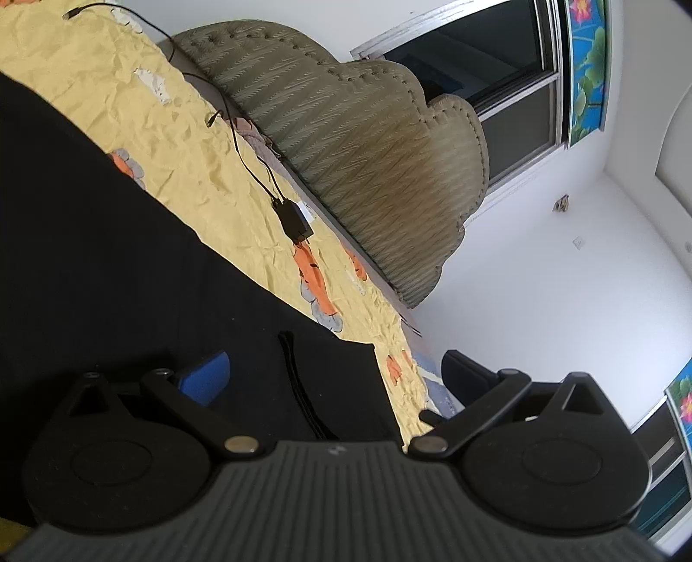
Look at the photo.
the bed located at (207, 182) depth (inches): 13.1
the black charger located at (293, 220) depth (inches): 21.0
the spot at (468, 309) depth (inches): 89.0
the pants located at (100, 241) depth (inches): 5.1
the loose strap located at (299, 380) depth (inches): 10.7
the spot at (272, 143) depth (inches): 39.2
